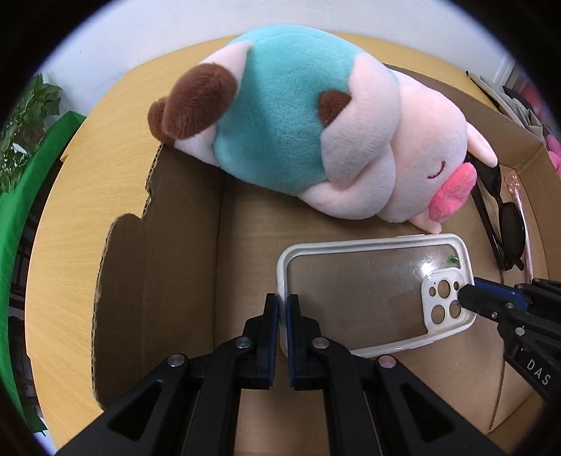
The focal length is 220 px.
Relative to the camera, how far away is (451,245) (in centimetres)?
13.3

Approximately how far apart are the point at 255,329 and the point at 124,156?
25.6 centimetres

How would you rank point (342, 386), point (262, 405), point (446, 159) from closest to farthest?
1. point (342, 386)
2. point (446, 159)
3. point (262, 405)

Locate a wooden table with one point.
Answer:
(70, 245)

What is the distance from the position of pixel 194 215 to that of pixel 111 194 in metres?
0.16

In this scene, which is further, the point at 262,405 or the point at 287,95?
the point at 262,405

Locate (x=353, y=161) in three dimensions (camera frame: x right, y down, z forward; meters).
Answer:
(0.030, -0.034, 0.083)

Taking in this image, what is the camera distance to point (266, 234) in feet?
0.48

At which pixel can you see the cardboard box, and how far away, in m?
(157, 280), 0.078 m

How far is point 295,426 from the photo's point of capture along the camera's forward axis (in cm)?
10.0

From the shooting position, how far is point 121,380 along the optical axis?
47 millimetres

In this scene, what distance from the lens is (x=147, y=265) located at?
0.07 meters

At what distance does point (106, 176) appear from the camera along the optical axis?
0.622ft

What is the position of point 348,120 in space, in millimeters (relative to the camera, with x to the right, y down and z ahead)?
(24, -44, 67)

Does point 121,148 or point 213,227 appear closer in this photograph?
point 213,227

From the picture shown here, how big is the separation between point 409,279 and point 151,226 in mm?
154

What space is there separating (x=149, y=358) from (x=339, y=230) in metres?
0.13

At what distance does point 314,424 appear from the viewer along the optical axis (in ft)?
0.33

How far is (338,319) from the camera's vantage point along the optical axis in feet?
0.41
